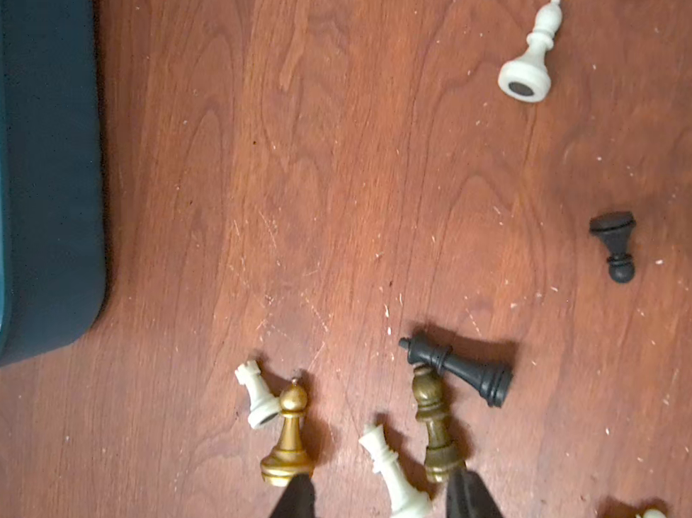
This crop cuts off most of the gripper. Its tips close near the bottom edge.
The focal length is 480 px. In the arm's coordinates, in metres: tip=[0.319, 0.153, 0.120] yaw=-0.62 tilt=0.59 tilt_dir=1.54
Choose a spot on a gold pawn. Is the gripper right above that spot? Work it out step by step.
Gold pawn: at (288, 439)
Spot straight below the gripper: (479, 375)
Error right in the image ≈ -0.089 m
Error up in the image ≈ -0.037 m
Image right, in the arm's axes = (cos(yaw), sin(yaw)) = (cos(-0.62), sin(-0.62)) = (0.814, -0.581)
Image up, in the arm's axes = (-sin(yaw), cos(yaw)) = (0.581, 0.814)
Move = error right × image right + error up × image up = -0.089 × (0.814, -0.581) + (-0.037) × (0.581, 0.814) = (-0.094, 0.022) m
Target = tip + move = (0.319, 0.153) + (-0.094, 0.022) = (0.225, 0.175) m
Length of the move = √((-0.094)² + 0.022²) = 0.097 m
Lined up (within 0.02 m)? 0.097 ≥ 0.02, so no
